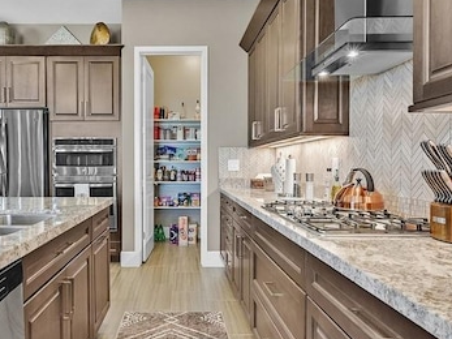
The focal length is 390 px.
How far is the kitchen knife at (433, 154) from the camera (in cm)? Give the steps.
Edges: (424, 140), (444, 170)
Real size across the line of sight ≈ 12.8 cm
Apparent size = √((444 − 424)² + (170 − 140)²) = 36 px
Depth = focal length × real size ÷ apparent size = 390 × 12.8 ÷ 36 = 138.7 cm
